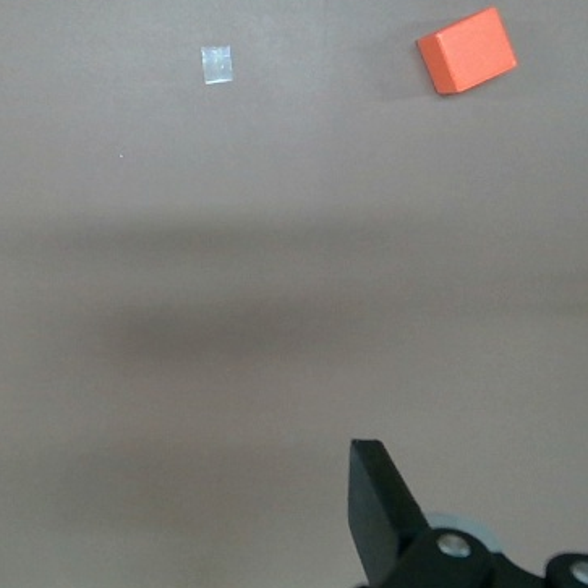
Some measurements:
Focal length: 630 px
- Please state the horizontal and vertical adjustment that aligns the gripper's axis with the orange cube at column 465, row 54. Reply in plain English.
- 20.8 cm to the right and 15.8 cm up should do it.
- Tool tip moves 16 cm along its heading. Still short of the orange cube at column 465, row 54 afterwards? (yes/no)
- Yes
